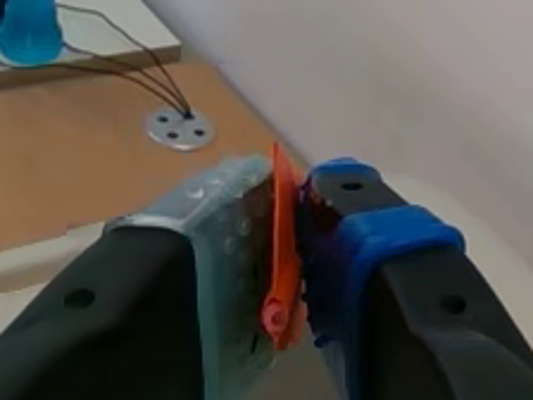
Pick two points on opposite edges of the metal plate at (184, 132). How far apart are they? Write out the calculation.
Actual size ≈ 7.4 cm
Edges: (145, 126), (214, 133)
Apparent size = sqrt((214 - 145)^2 + (133 - 126)^2) = 69 px
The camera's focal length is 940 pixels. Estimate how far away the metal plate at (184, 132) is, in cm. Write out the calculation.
Depth = focal length * actual size / apparent size = 940 * 7.4 / 69 = 100.8 cm
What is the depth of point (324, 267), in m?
0.114
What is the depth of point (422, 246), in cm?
10.2
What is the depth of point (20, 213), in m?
0.857
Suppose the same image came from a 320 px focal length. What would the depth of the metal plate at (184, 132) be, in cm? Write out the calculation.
Depth = focal length * actual size / apparent size = 320 * 7.4 / 69 = 34.3 cm
